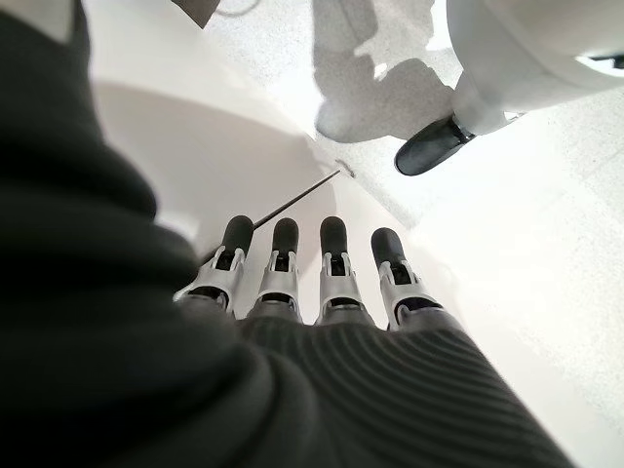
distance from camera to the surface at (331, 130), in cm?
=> ~53.0 cm
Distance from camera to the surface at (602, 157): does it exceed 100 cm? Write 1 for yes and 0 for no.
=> 0
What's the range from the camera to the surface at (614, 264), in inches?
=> ~18.3 in
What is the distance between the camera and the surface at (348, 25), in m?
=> ~0.488 m
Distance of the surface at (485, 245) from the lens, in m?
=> ~0.510 m
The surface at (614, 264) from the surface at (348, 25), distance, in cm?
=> ~59.3 cm
